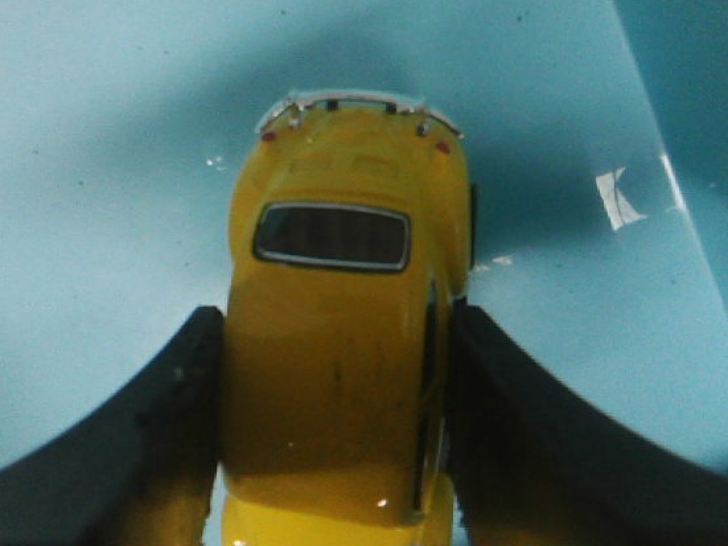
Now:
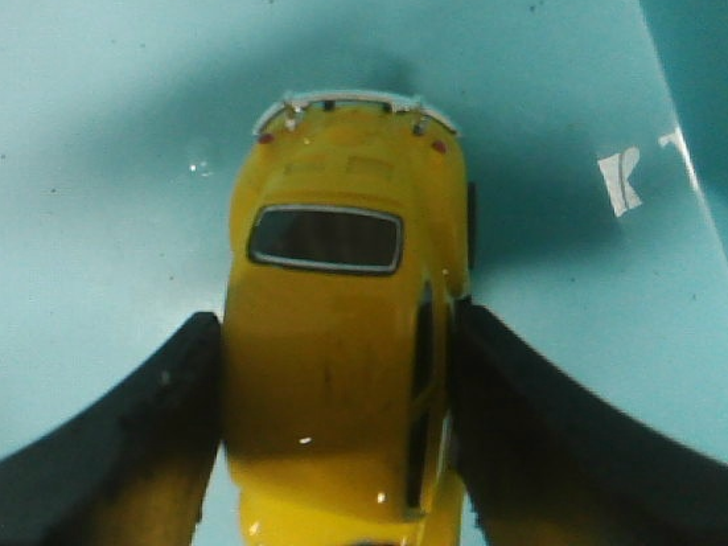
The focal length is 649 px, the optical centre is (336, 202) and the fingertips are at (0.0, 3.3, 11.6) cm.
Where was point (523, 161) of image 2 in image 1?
[519, 163]
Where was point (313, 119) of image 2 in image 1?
[317, 118]
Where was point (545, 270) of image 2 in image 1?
[538, 269]
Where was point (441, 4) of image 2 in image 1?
[438, 12]
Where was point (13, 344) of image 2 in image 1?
[35, 329]
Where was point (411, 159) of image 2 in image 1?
[416, 159]
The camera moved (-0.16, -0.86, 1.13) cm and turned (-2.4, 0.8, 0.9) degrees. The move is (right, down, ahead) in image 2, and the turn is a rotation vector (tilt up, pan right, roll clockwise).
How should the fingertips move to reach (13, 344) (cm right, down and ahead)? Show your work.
Match in image 1: (35, 329)
Lens distortion: small
With the camera's turn undone = (35, 329) rotated by (2.4, -0.8, -0.9) degrees = (28, 306)
Shift in y = 306 - 344 = -38 px
Pixels from centre = 306 - 202 = 104 px
Depth = (focal length * move down - pixels from centre * move ahead) / shift = (649 * (-0.86) - 104 * 1.13) / (-38) = (-558.14 - 117.52) / (-38) = -675.66 / (-38) = 17.8 cm
Right of the camera ≈ -8.7 cm
Down from the camera ≈ 3.8 cm
From the fingertips = (right, down, depth) - fingertips = (-8.7, 3.8, 17.8) - (0.0, 3.3, 11.6) = (-8.7, 0.5, 6.2) cm
Is that point where the fingertips would close? no
